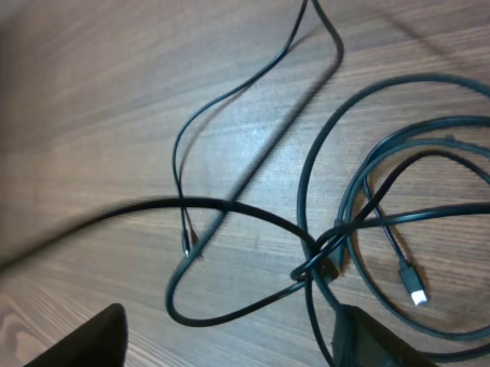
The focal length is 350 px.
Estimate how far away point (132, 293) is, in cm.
40.8
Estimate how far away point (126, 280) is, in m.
0.415
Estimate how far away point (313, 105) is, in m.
0.269
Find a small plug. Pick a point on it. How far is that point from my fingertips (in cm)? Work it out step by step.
Where the fingertips would meet: pixel (235, 322), depth ≈ 9.5 cm
Small plug: pixel (410, 279), depth ≈ 21.8 cm
Forward = object depth - fingertip depth = 21.8 - 9.5 = 12.3 cm
Right of the fingertips ≈ 10.9 cm
Down from the fingertips ≈ 1.8 cm
Straight-line distance = sqrt(forward^2 + right^2 + down^2) = sqrt(12.3^2 + 10.9^2 + 1.8^2) = 16.5 cm
